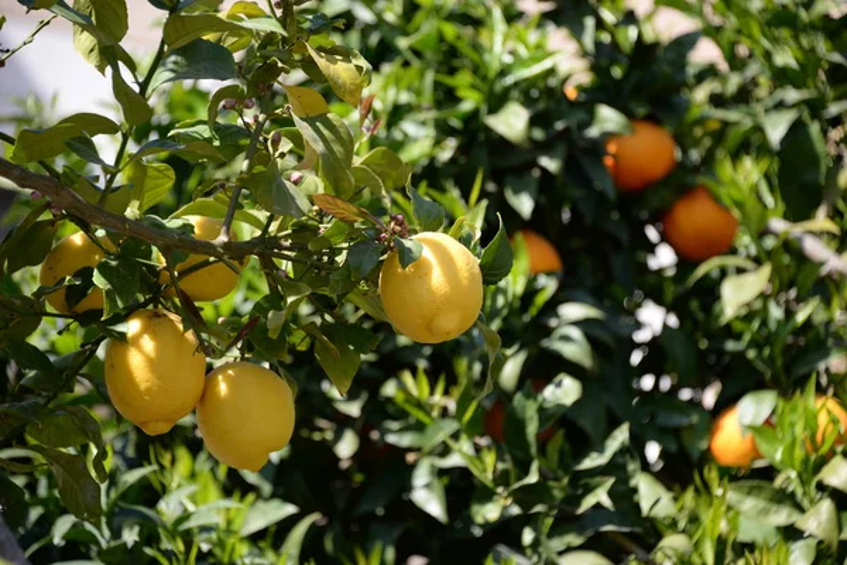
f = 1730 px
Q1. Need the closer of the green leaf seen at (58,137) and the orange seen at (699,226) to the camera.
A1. green leaf

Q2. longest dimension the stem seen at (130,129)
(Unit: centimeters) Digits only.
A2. 11.7

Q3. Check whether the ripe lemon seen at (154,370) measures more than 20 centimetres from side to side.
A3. No

